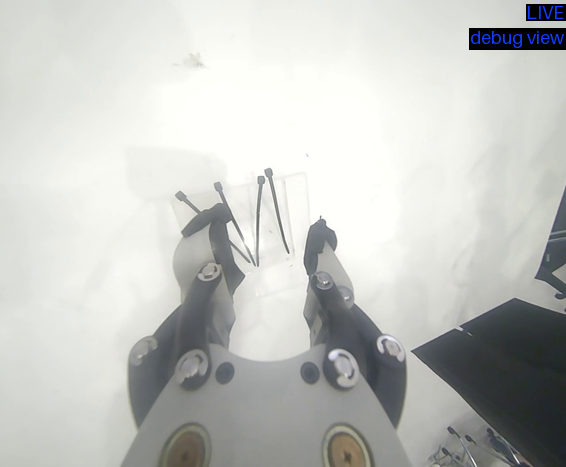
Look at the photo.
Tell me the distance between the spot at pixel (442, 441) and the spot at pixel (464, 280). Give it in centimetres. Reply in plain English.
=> The straight-line distance between the spot at pixel (442, 441) and the spot at pixel (464, 280) is 350 centimetres.
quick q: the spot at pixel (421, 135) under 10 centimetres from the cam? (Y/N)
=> N
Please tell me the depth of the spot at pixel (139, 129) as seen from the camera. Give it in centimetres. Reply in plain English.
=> The spot at pixel (139, 129) has a depth from the camera of 14 centimetres.
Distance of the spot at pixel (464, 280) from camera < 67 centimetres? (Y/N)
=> Y
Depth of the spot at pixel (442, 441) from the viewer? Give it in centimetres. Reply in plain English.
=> The camera sees the spot at pixel (442, 441) at a depth of 227 centimetres.
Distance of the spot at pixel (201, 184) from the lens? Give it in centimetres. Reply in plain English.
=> The spot at pixel (201, 184) lies at roughly 16 centimetres from the camera.
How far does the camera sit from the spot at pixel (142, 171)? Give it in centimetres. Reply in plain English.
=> The spot at pixel (142, 171) lies at roughly 15 centimetres from the camera.
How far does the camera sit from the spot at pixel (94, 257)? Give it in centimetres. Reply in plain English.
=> The spot at pixel (94, 257) is at a depth of 16 centimetres.
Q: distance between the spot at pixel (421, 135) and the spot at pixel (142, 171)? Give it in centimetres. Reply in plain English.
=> The distance from the spot at pixel (421, 135) to the spot at pixel (142, 171) is 27 centimetres.
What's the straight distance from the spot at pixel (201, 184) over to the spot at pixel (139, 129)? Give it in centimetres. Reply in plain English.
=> Straight-line distance, the spot at pixel (201, 184) to the spot at pixel (139, 129): 5 centimetres.
